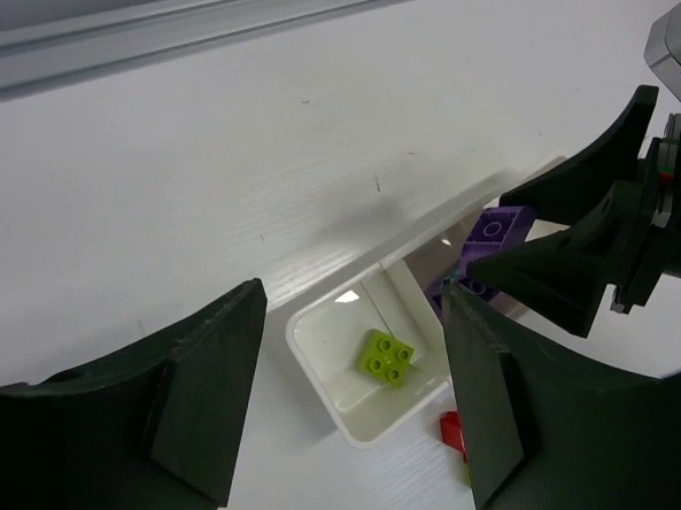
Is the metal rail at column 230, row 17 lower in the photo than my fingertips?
No.
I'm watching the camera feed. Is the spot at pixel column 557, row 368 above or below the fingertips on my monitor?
Below.
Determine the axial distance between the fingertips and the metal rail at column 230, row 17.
29.1 centimeters.
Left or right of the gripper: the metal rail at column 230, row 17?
Left.
